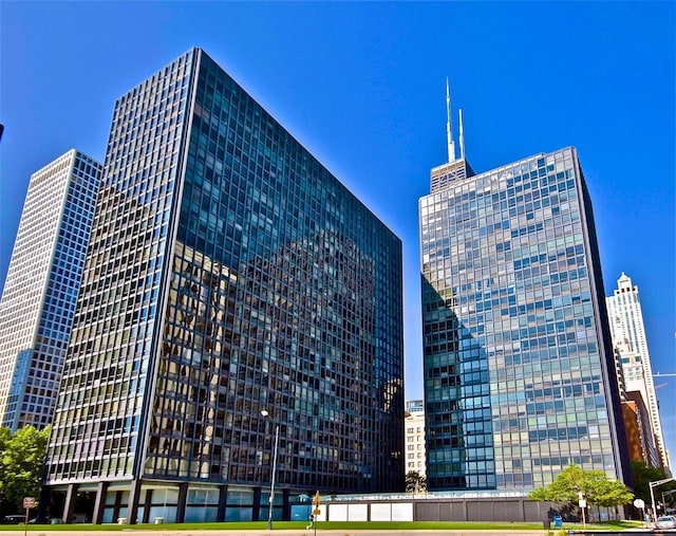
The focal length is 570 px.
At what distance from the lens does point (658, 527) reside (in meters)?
72.4

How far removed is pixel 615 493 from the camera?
79188 mm

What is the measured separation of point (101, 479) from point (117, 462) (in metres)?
3.55

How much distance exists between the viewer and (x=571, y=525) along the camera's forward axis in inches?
2916

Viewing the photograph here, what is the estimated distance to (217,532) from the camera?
156 ft

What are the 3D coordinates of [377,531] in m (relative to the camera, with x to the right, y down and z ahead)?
(3.36, 22.31, 48.75)

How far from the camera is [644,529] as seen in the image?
234ft

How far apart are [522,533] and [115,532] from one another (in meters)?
34.1

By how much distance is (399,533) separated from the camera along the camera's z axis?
45406 millimetres

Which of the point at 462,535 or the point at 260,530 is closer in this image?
the point at 462,535

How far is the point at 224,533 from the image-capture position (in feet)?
152

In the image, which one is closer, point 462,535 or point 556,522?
point 462,535

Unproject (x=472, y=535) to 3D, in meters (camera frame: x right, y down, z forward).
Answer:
(10.31, 20.46, 44.00)

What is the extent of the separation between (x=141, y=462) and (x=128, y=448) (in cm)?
273

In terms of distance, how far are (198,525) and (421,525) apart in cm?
2471

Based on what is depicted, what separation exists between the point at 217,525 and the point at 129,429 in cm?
2675

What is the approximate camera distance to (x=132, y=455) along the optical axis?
7812cm

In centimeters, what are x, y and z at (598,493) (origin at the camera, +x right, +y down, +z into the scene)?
(3622, 3130, 7994)

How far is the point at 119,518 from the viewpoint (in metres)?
78.8

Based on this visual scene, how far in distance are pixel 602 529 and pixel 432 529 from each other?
87.8ft
